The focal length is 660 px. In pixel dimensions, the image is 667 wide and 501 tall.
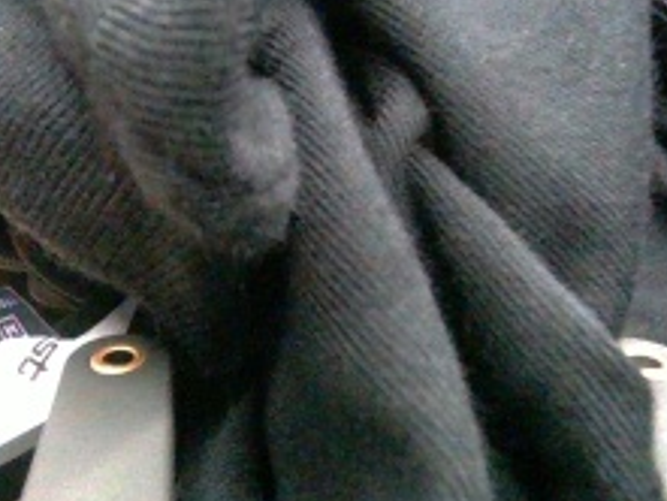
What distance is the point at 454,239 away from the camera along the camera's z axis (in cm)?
6.5

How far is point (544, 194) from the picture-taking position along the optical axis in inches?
2.65

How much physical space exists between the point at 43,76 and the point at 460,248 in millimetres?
43

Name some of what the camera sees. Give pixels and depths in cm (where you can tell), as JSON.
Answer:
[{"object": "dark twill garment", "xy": [351, 194], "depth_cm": 6.1}, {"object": "small white label", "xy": [4, 324]}]

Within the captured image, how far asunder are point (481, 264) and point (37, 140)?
0.144 feet

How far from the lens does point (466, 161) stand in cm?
6.7

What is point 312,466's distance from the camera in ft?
0.21

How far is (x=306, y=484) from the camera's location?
0.216ft

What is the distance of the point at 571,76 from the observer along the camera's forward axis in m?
0.07

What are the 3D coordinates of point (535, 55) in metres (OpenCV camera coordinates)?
(0.021, -0.020, 0.069)

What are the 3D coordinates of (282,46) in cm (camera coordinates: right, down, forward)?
(-0.5, -1.9, 6.0)

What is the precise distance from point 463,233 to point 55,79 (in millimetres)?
42

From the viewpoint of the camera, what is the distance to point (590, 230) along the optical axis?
0.07 meters

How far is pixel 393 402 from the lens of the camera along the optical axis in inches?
2.34
